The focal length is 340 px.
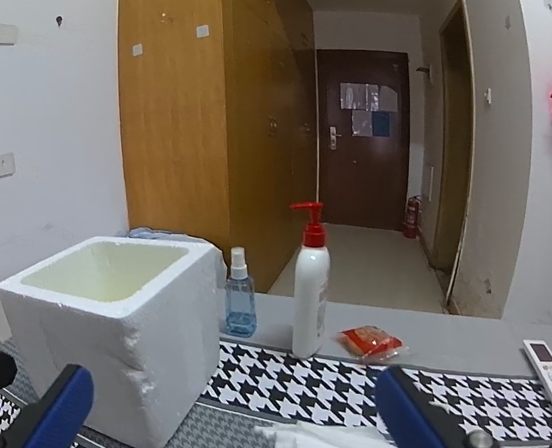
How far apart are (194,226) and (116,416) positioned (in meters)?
1.39

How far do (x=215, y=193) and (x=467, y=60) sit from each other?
224.3cm

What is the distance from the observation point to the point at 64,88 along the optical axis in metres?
1.19

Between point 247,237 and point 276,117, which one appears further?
point 276,117

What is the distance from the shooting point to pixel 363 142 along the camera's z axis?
3.69 meters

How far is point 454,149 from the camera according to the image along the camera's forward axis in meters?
2.43

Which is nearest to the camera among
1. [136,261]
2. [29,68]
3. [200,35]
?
[136,261]

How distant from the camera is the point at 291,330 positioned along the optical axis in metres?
0.49

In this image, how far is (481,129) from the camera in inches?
64.19

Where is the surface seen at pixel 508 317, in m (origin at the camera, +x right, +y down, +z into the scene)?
(1.008, 0.350, 1.167)

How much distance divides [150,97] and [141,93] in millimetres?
64

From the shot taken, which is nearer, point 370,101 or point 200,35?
point 200,35

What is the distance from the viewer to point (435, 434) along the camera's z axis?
6.8 centimetres

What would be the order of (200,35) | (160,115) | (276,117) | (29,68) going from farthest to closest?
(276,117), (160,115), (200,35), (29,68)

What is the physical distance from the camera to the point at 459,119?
2.35 m

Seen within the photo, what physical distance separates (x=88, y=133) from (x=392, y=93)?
10.420 feet

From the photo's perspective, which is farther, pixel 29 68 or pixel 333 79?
pixel 333 79

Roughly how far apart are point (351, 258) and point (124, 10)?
2.53 m

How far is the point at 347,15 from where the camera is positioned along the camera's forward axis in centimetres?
335.8

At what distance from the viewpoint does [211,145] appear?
1482mm

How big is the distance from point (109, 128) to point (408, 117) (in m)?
3.10

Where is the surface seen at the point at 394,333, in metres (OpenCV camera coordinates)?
(0.184, 0.160, 0.477)

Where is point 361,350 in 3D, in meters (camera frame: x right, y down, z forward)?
(0.116, 0.162, 0.417)
